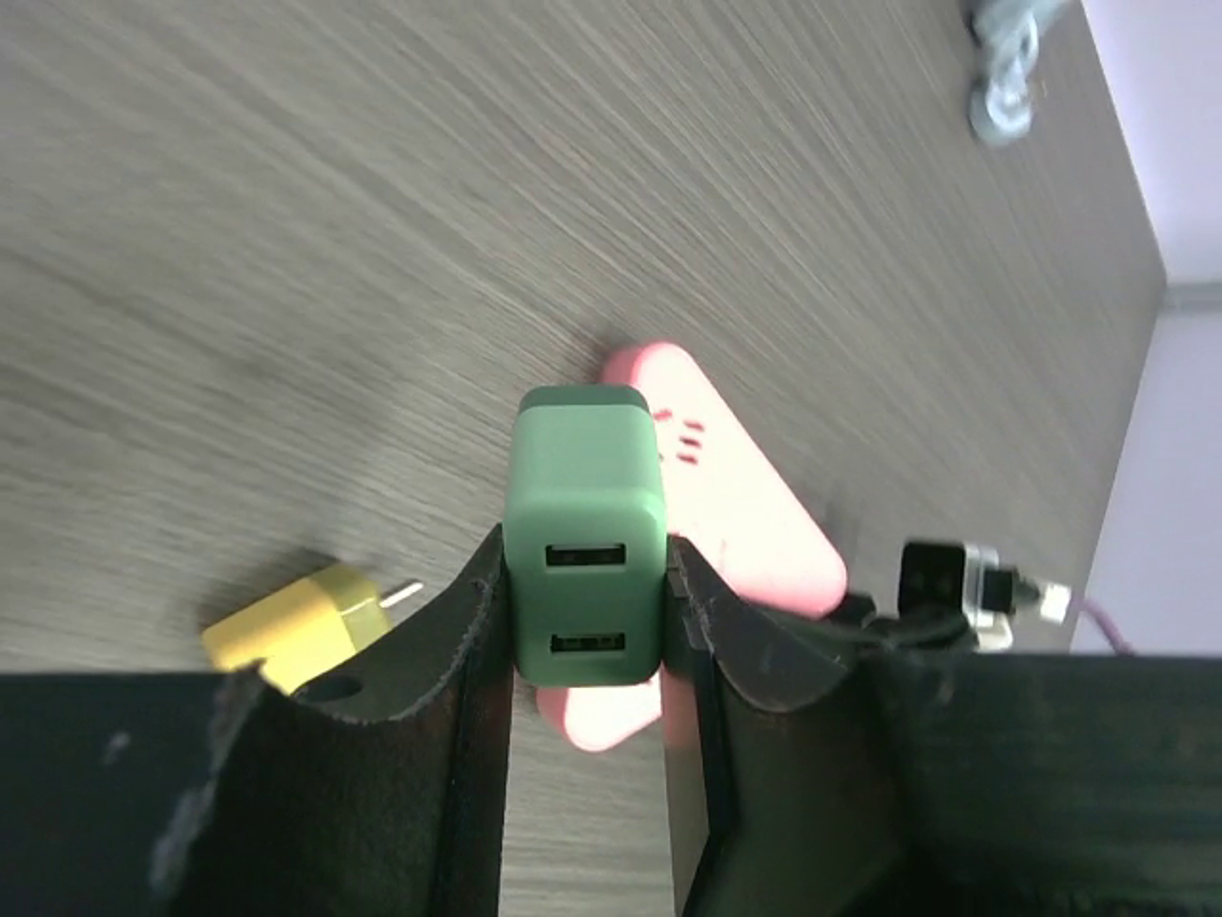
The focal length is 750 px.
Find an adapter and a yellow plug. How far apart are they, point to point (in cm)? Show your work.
Adapter: at (583, 530), depth ≈ 11.6 cm
Yellow plug: at (312, 625), depth ≈ 20.1 cm
Difference in the image plane ≈ 8.4 cm
Depth difference = 20.1 − 11.6 = 8.5 cm
Straight-line distance = √(difference in the image plane² + depth difference²) = √(8.4² + 8.5²) = 12.0 cm
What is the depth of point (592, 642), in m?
0.12
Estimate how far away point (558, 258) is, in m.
0.27
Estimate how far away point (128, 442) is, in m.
0.19
